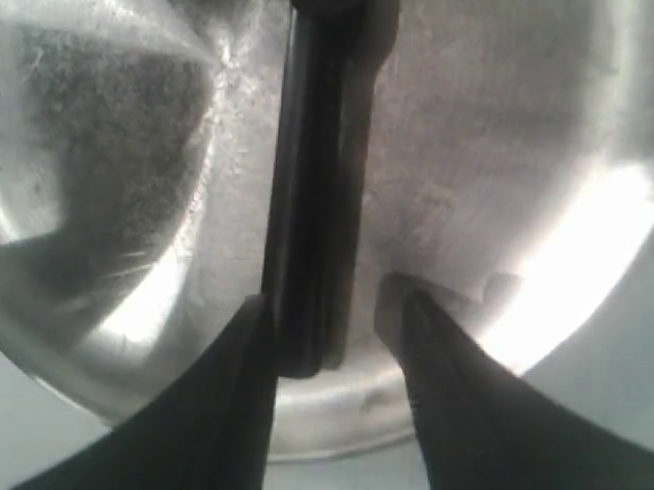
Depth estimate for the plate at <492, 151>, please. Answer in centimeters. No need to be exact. I'd estimate 15cm.
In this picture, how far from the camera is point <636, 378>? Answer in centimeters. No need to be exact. Somewhere near 16cm.
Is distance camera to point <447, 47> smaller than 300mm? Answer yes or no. yes
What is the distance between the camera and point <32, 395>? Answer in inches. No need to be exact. Its depth is about 9in.
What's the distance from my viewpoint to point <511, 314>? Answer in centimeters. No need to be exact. Close to 16cm.
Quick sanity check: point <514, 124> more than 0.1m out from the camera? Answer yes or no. yes
